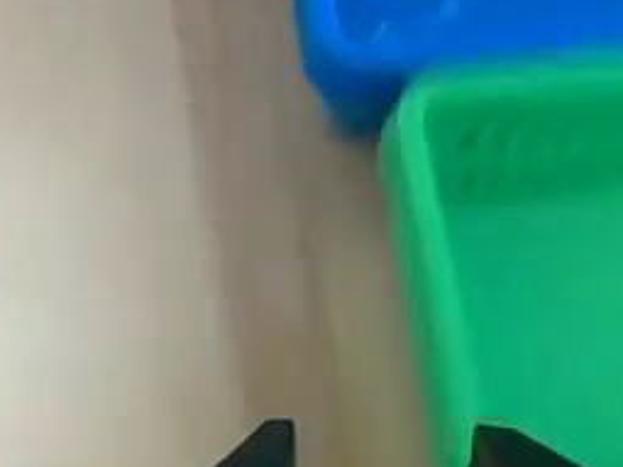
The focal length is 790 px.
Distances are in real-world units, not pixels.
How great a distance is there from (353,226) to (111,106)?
2.80 inches

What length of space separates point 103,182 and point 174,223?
0.069 feet

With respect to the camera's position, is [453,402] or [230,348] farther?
[230,348]

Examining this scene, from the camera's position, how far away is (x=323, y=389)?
0.665ft

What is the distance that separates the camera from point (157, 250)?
205 millimetres

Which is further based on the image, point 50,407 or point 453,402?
point 50,407

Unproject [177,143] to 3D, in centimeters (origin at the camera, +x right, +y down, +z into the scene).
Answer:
(-3.5, -2.3, 21.3)

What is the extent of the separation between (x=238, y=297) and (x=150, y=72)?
0.065m

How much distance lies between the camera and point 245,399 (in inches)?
7.84

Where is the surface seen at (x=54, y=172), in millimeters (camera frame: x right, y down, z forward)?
(-66, -15, 206)

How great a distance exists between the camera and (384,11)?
8.76 inches

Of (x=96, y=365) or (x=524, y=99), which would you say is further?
(x=96, y=365)

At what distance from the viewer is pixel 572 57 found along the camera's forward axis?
0.156 metres

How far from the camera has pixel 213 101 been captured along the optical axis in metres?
0.217

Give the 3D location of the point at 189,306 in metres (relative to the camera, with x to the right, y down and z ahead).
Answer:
(-0.031, 0.019, 0.203)

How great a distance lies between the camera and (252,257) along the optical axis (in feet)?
0.683

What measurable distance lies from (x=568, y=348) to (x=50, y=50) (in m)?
0.158

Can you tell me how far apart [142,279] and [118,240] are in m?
0.012

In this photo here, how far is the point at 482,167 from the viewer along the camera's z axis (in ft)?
0.611

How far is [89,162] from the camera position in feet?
0.682

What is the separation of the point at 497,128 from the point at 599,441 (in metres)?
0.092
